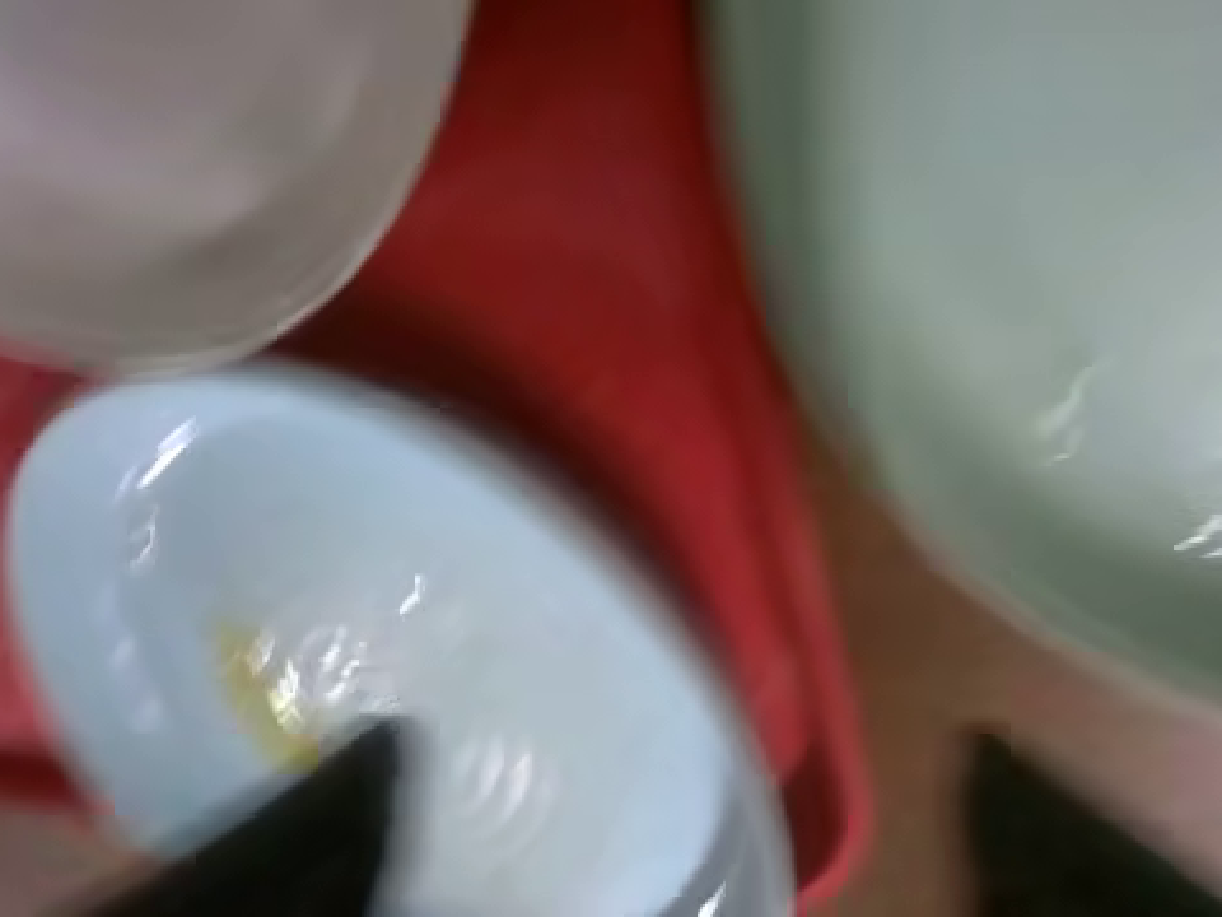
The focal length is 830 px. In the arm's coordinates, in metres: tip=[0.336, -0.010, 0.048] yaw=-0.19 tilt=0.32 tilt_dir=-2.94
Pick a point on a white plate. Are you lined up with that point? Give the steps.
White plate: at (258, 500)
Going straight down, the gripper lands at: (774, 499)
Offset right in the image ≈ -0.115 m
Offset up in the image ≈ -0.023 m
Image right, in the arm's axes = (cos(yaw), sin(yaw)) = (cos(-0.19), sin(-0.19)) = (0.982, -0.189)
Image up, in the arm's axes = (-sin(yaw), cos(yaw)) = (0.189, 0.982)
Move = offset right × image right + offset up × image up = -0.115 × (0.982, -0.189) + (-0.023) × (0.189, 0.982) = (-0.117, -0.001) m
Target = tip + move = (0.336, -0.010) + (-0.117, -0.001) = (0.219, -0.011) m
Length of the move = √((-0.117)² + (-0.001)²) = 0.117 m
Lined up (within 0.02 m)? 0.117 ≥ 0.02, so no
